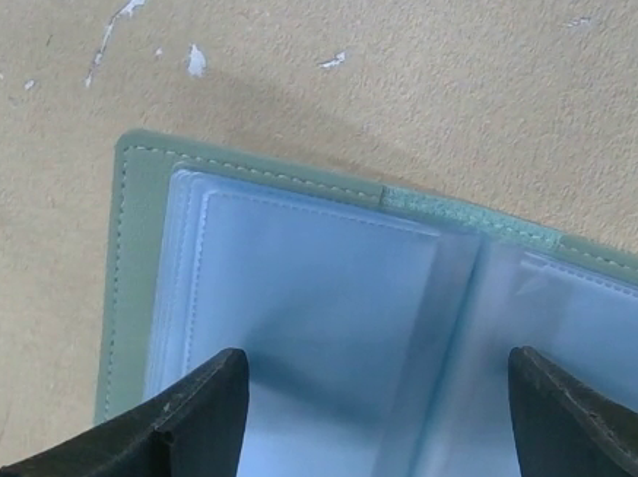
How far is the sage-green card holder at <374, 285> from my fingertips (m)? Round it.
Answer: 0.02 m
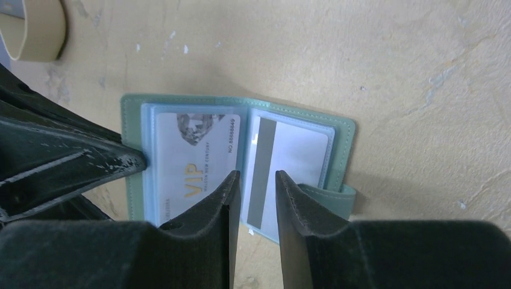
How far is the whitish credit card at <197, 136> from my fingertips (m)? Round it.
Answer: 0.05 m
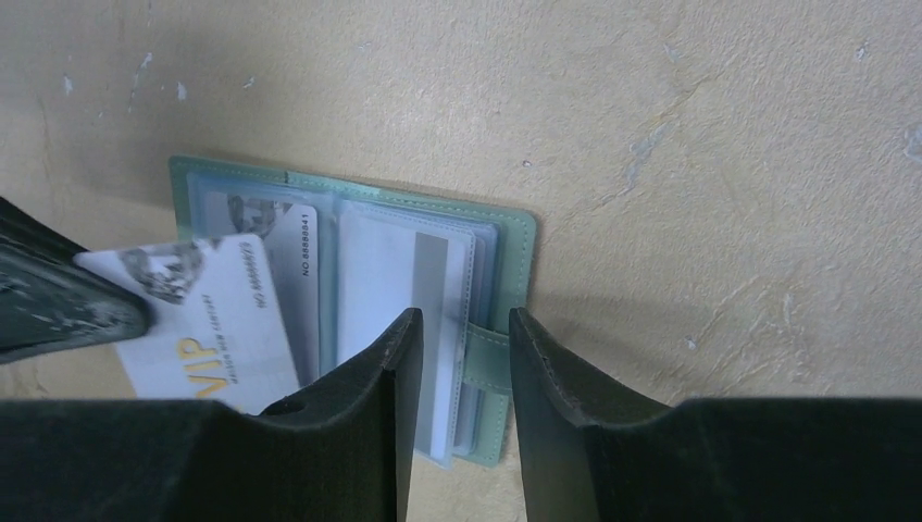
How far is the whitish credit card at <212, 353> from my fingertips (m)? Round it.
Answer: 0.09 m
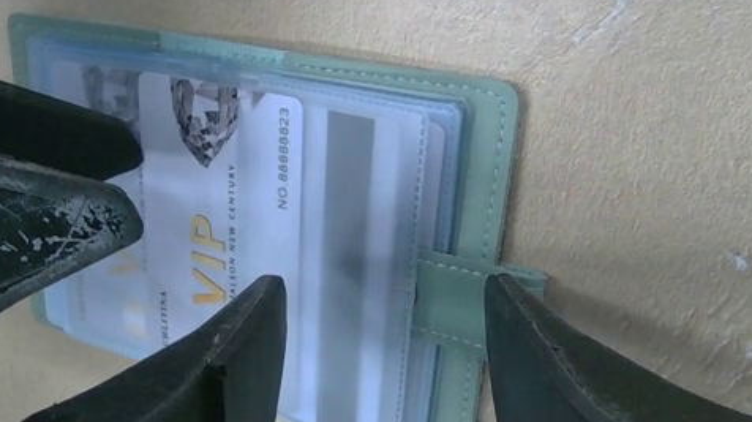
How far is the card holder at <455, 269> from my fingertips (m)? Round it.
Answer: 0.02 m
